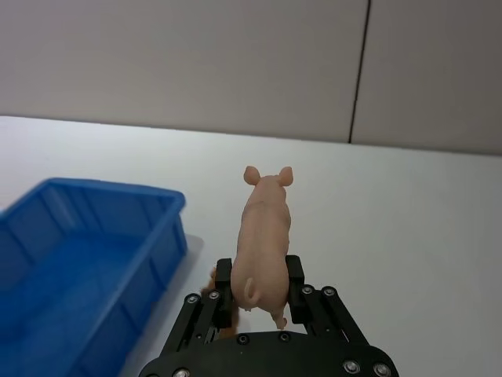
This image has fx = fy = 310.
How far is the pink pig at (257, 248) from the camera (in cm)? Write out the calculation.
Real size ~ 2.7 cm
Endpoints: (237, 247), (287, 250)
Apparent size = sqrt((287 - 237)**2 + (250 - 247)**2) = 50 px
Depth = focal length * real size / apparent size = 310 * 2.7 / 50 = 16.7 cm
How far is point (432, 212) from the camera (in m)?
0.369
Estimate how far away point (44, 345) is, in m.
0.269
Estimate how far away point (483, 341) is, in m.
0.251
